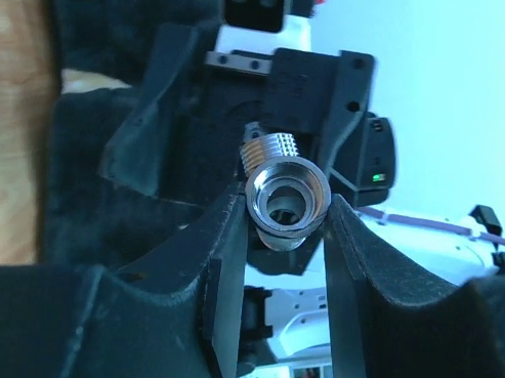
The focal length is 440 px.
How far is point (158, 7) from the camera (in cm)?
38.5
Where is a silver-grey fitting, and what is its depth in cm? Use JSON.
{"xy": [286, 185], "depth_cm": 14.2}
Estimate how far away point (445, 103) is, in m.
0.766
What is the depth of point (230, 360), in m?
0.105
